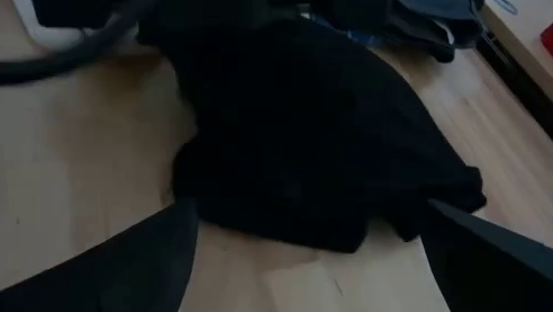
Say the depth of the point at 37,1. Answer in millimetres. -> ~183 millimetres
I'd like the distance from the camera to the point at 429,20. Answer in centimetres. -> ~42.7 centimetres
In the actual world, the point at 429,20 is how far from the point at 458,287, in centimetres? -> ~41.3 centimetres
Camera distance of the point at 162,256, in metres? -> ~0.079 metres
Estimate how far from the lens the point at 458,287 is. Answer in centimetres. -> ~8.8 centimetres
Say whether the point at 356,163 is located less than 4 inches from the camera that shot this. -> no
